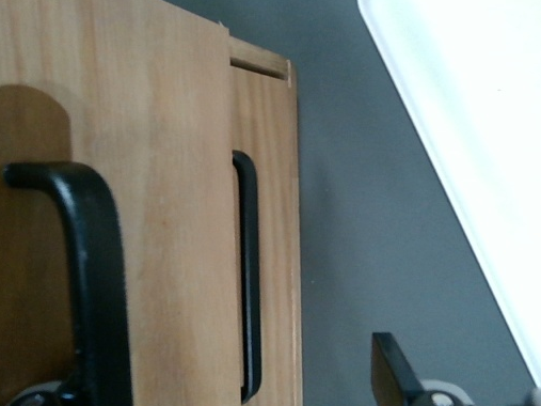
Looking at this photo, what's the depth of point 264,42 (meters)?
The camera is 0.383 meters from point 264,42.
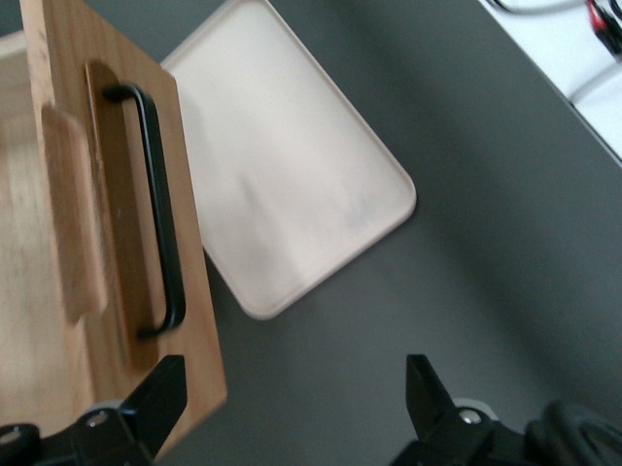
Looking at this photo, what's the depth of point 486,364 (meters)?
The camera is 0.428 meters from point 486,364.
